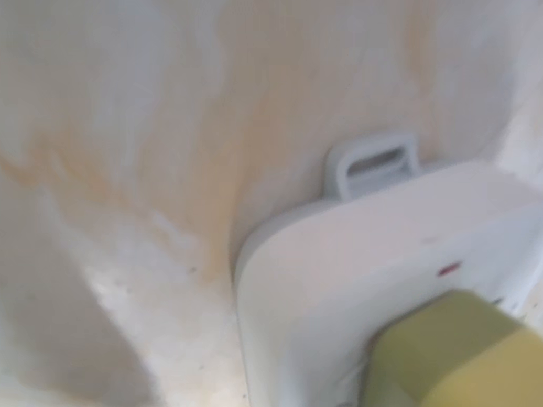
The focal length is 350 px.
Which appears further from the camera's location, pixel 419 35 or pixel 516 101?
pixel 516 101

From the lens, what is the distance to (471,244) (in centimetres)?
7.7

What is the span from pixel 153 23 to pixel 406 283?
6.1cm

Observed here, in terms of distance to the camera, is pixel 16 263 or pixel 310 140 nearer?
pixel 16 263

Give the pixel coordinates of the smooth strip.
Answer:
(343,267)

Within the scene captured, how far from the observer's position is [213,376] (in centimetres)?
10.0

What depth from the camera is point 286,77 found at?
0.229ft

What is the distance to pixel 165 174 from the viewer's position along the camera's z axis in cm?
6.5

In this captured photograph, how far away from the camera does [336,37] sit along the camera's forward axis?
71mm

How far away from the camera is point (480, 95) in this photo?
0.099 m

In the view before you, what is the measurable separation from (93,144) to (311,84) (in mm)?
42

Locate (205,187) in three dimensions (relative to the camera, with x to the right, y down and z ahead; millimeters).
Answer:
(-14, -3, 71)

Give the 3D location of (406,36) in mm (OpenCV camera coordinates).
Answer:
(26, -30, 79)

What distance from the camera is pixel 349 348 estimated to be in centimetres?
7.1

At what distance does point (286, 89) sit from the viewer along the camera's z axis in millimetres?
71

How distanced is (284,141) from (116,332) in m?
0.055

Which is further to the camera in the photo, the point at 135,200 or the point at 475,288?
the point at 475,288
